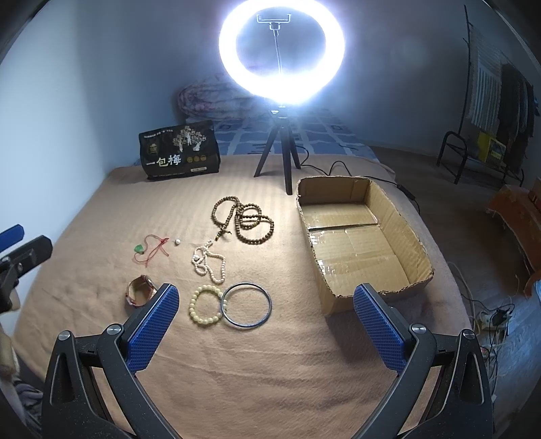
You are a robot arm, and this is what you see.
Operator: In terms of distance from the camera, by what margin does point (256, 161) exceed point (331, 264)?
A: 48 inches
B: 12 inches
C: 24 inches
Robot: B: 12 inches
Operator: Is point (324, 350) more distant from the camera than 20 inches?
A: No
B: Yes
Robot: A: No
Operator: Does the gap between the lens and point (258, 201) exceed 8.8 inches?
A: No
B: Yes
Robot: B: Yes
Operator: Tell me the depth offset from point (281, 167) to point (235, 123).
A: 18 inches
B: 61 inches
C: 112 inches
D: 34 inches
Robot: A: 18 inches
Operator: Distance of point (235, 123) relative to point (258, 201)?
A: 11 inches
B: 19 inches
C: 31 inches
D: 7 inches
Robot: C: 31 inches
Operator: Give the depth of point (420, 198) relative to the camera.
A: 71 inches
B: 41 inches
Robot: B: 41 inches
Operator: Distance between point (281, 167) and point (256, 161) please
A: 2 inches
B: 3 inches
Robot: B: 3 inches
